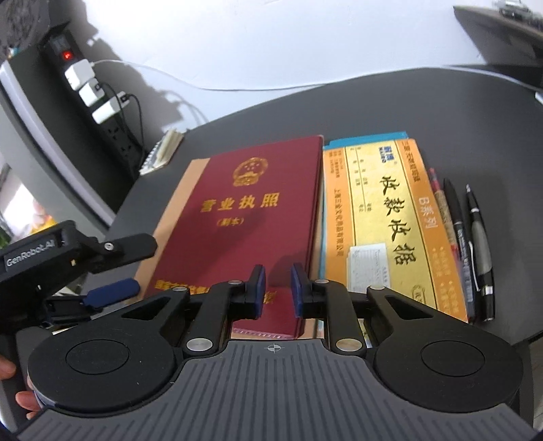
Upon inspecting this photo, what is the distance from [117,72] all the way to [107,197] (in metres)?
0.26

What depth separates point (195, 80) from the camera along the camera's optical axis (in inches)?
15.40

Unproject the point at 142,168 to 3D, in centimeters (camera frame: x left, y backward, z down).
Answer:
(23.8, -40.0, -9.2)

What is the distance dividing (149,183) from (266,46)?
285mm

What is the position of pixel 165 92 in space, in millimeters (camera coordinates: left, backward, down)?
(212, -409, -243)

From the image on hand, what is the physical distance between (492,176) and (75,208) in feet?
2.01

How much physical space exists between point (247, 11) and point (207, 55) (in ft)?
0.34

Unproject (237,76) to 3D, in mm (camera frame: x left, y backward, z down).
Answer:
(67, -383, -245)

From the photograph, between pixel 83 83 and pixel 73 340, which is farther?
pixel 83 83

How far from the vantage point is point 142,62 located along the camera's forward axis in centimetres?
35.6

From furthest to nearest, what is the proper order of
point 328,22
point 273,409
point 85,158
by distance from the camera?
1. point 85,158
2. point 328,22
3. point 273,409

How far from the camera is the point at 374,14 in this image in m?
0.27

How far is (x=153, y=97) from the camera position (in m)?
0.42

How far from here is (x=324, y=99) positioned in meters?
0.32

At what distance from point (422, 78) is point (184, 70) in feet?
1.28

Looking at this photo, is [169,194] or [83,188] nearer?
[169,194]

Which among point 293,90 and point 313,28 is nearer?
point 313,28

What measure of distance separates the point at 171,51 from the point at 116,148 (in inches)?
8.89

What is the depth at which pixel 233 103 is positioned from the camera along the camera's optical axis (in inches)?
16.72

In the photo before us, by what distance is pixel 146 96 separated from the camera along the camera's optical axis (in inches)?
16.27

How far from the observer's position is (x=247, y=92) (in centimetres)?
40.5

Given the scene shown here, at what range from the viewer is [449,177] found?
0.542 ft

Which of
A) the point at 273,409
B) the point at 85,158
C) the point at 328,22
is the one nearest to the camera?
the point at 273,409
